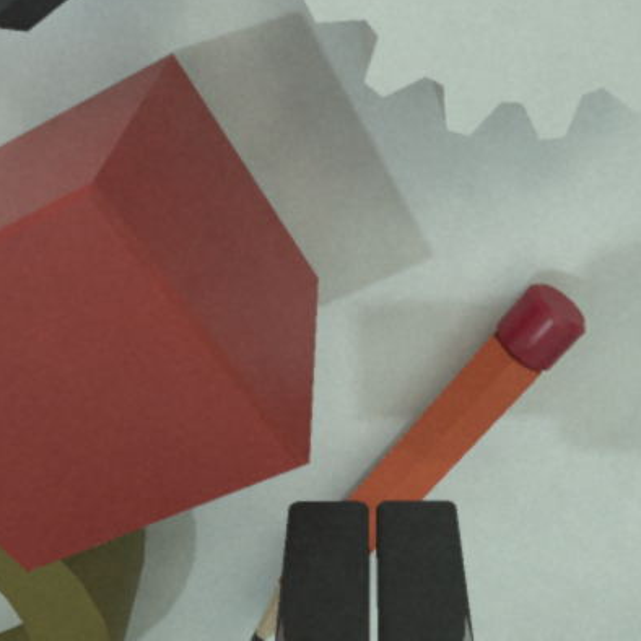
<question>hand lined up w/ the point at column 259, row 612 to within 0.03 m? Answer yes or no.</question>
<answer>No</answer>
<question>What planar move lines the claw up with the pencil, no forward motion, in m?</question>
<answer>You'd go 0.015 m to the right and 0.006 m up.</answer>
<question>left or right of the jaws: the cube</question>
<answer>Left, no doubt.</answer>
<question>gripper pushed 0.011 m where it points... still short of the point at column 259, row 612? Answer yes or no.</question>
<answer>Yes</answer>
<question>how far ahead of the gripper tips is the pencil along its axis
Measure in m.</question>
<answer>Still 0.017 m.</answer>
